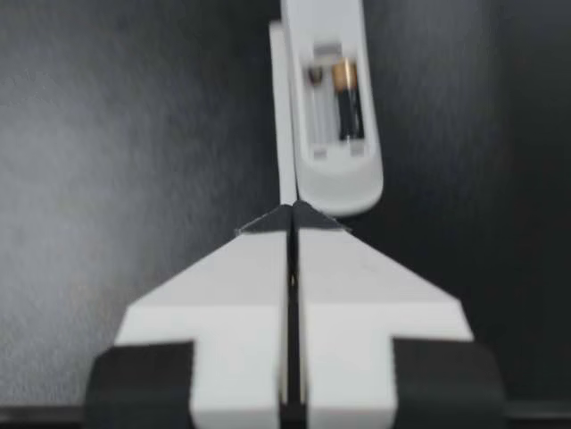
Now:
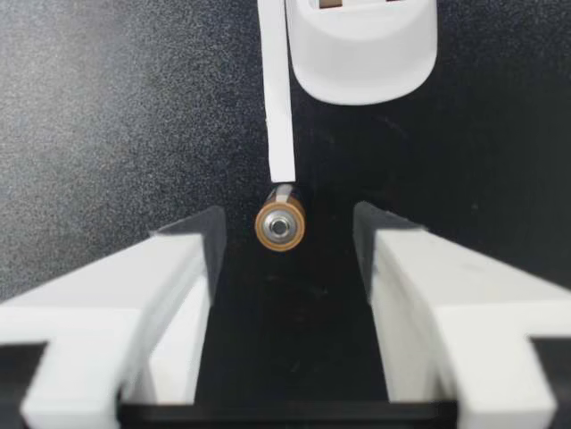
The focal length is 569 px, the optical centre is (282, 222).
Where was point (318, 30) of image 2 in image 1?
[314, 170]
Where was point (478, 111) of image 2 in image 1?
[414, 220]
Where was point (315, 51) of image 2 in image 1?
[312, 182]
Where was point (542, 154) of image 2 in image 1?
[456, 245]
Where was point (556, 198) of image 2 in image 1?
[469, 273]
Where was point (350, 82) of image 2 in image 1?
[333, 201]
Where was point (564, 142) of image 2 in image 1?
[469, 238]
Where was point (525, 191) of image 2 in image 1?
[448, 269]
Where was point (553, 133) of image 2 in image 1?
[462, 233]
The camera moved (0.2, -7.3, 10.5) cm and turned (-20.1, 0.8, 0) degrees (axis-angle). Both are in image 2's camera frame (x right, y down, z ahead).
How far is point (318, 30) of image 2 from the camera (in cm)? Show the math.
Match in image 1: (314, 170)
Lens distortion: small
Without the rotation = (314, 170) rotated by (20.1, -0.8, 0) degrees = (309, -47)
Parallax in y = -47 - 30 = -77 px
Pixels from centre = -47 - 222 = -269 px
Depth = (focal length * move down - pixels from centre * move ahead) / parallax = (569 * (-7.3) - (-269) * 10.5) / (-77) = (-4153.7 - (-2824.5)) / (-77) = -1329.2 / (-77) = 17.3 cm
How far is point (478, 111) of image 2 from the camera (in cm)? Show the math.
Match in image 1: (414, 220)
Lens distortion: small
Without the rotation = (414, 220) rotated by (20.1, -0.8, 0) degrees = (414, 12)
Parallax in y = 12 - 111 = -99 px
Pixels from centre = 12 - 222 = -210 px
Depth = (focal length * move down - pixels from centre * move ahead) / parallax = (569 * (-7.3) - (-210) * 10.5) / (-99) = (-4153.7 - (-2205)) / (-99) = -1948.7 / (-99) = 19.7 cm
